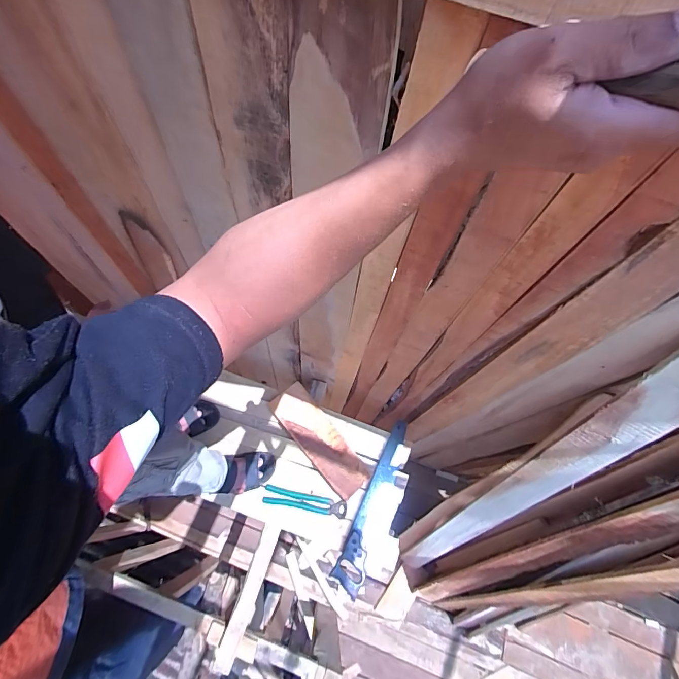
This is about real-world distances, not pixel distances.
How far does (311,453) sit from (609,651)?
1748mm

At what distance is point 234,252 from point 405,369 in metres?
0.787

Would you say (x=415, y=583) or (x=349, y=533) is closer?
(x=349, y=533)

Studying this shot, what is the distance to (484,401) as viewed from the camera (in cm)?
101.9

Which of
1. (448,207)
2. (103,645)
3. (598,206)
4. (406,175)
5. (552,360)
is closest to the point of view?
(406,175)

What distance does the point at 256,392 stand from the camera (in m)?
1.301

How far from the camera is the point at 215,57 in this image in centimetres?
43.7

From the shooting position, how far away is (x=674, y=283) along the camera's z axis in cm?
48.8

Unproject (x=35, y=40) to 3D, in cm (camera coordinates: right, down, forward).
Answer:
(-39.7, -39.1, 51.2)

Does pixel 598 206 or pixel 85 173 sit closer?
pixel 598 206

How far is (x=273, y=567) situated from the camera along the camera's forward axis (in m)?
1.922

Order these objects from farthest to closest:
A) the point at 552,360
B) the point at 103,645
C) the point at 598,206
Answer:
the point at 103,645
the point at 552,360
the point at 598,206

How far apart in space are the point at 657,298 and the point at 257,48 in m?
0.561

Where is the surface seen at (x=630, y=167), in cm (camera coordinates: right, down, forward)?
(27.7, -16.5, 38.7)

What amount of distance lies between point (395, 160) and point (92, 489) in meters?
0.258

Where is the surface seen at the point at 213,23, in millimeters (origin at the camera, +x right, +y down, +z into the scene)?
(-130, -325, 406)

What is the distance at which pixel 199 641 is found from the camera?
2.052 m

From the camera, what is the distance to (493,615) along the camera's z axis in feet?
5.062

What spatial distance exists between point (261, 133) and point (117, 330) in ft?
1.185

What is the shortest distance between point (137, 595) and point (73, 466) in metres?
1.268

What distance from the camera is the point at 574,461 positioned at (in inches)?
32.11

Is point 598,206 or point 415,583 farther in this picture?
point 415,583

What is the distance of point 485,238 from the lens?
53.6 centimetres
